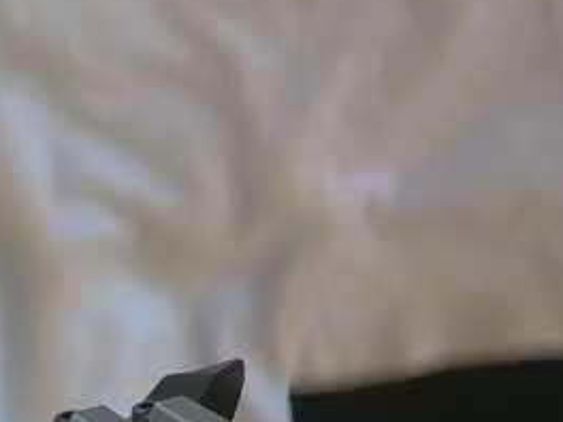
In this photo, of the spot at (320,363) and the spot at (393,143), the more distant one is the spot at (393,143).
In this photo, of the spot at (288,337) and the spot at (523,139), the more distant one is the spot at (523,139).
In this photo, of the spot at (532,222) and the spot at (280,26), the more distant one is the spot at (280,26).
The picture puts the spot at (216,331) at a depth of 342 mm.
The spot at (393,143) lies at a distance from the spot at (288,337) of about 128 mm.
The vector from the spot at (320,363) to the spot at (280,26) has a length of 239 mm.
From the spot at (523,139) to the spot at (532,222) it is 58 mm.
